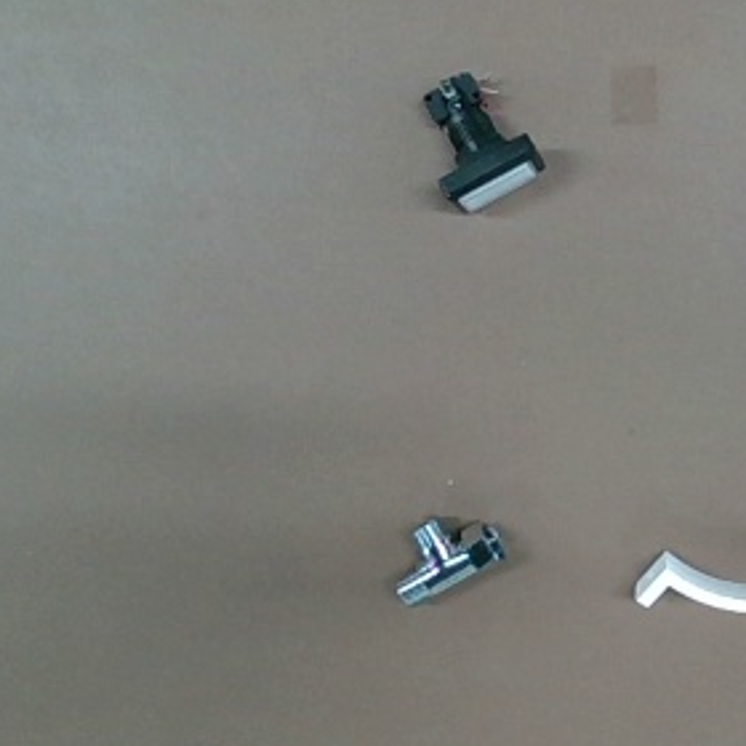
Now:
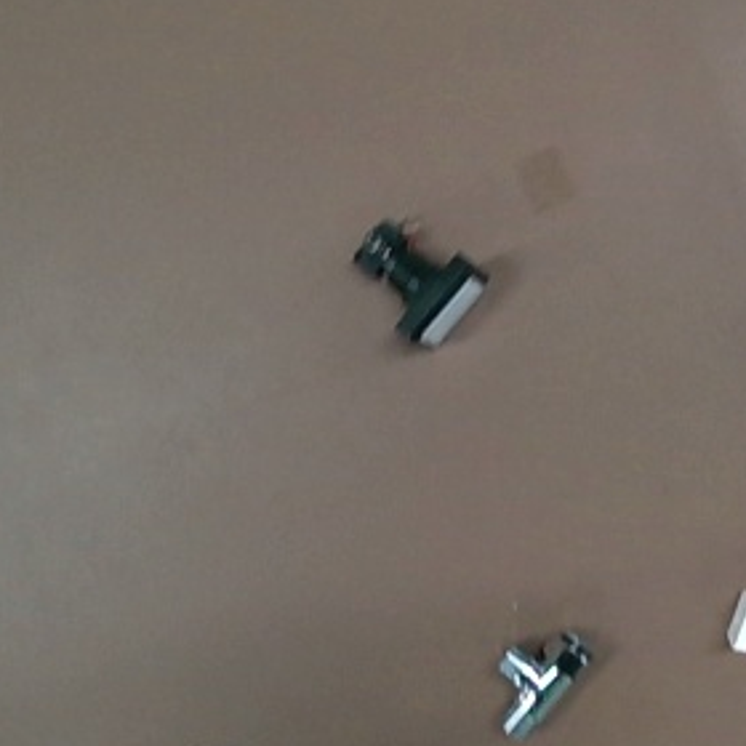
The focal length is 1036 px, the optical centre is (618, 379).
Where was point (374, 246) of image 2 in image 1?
[447, 94]
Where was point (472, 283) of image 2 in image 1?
[528, 167]
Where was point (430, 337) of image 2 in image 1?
[468, 201]
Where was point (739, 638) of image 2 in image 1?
[645, 592]
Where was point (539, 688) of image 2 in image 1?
[444, 566]
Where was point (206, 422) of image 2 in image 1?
[224, 198]
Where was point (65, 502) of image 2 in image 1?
[62, 221]
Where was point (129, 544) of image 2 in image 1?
[108, 285]
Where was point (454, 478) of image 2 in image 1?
[439, 343]
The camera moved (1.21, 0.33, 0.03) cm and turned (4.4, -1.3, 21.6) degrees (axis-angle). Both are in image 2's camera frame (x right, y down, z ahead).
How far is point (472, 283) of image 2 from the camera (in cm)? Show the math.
In image 1: (528, 167)
Lens distortion: small
Corrected for the turn = (528, 167) rotated by (-4.4, 1.3, -21.6) degrees = (496, 290)
Parallax in x = 496 - 472 = 24 px
Pixels from centre = 496 - 618 = -122 px
Depth = (focal length · move right - pixels from centre · move ahead) / parallax = (1036 · 1.21 - (-122) · 0.03) / 24 = (1253.56 - (-3.66)) / 24 = 1257.22 / 24 = 52.4 cm
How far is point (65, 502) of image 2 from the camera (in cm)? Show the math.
In image 1: (62, 221)
Lens distortion: small
Corrected for the turn = (62, 221) rotated by (-4.4, 1.3, -21.6) degrees = (88, 509)
Parallax in x = 88 - 65 = 23 px
Pixels from centre = 88 - 618 = -530 px
Depth = (focal length · move right - pixels from centre · move ahead) / parallax = (1036 · 1.21 - (-530) · 0.03) / 23 = (1253.56 - (-15.9)) / 23 = 1269.46 / 23 = 55.2 cm
